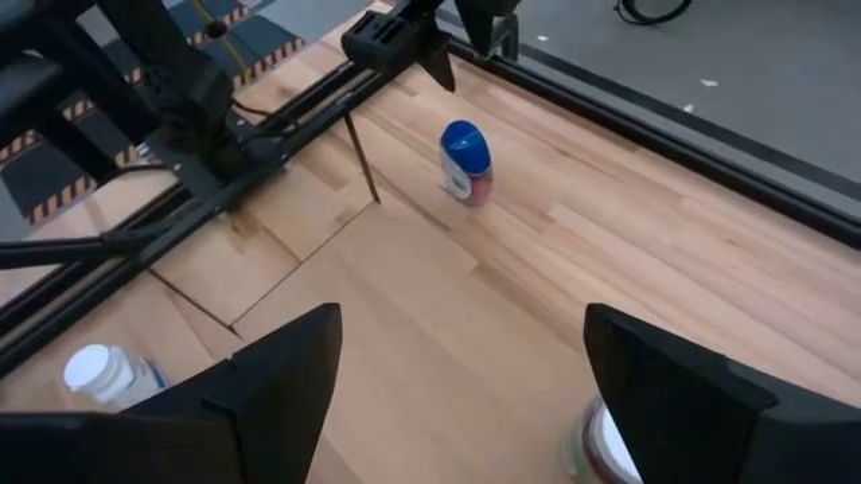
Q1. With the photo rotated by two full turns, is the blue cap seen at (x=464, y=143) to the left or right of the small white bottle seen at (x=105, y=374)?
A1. right

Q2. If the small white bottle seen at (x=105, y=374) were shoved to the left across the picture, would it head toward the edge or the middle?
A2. the edge

